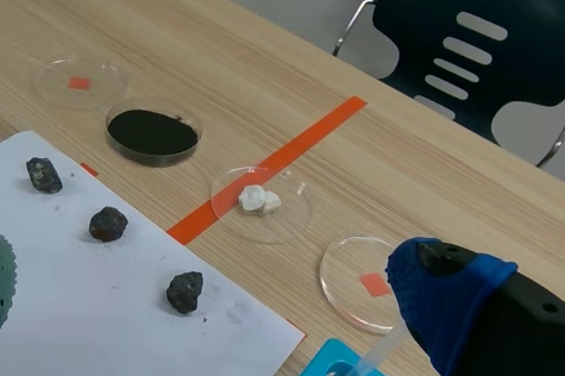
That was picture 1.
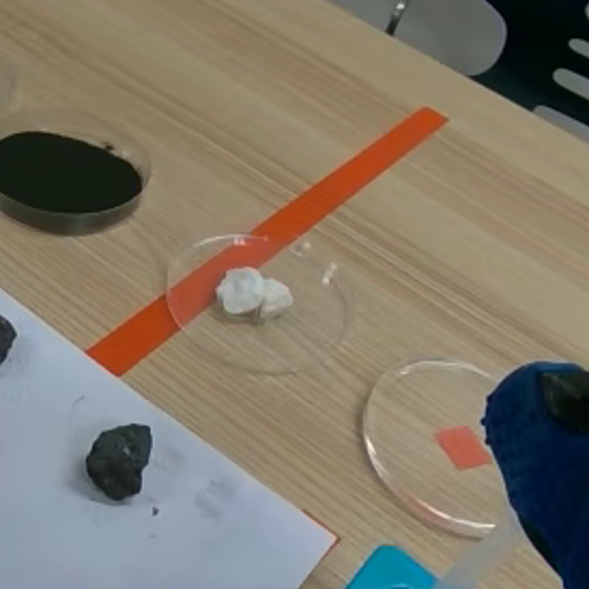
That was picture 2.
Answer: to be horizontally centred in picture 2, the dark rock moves right.
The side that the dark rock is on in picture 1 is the left.
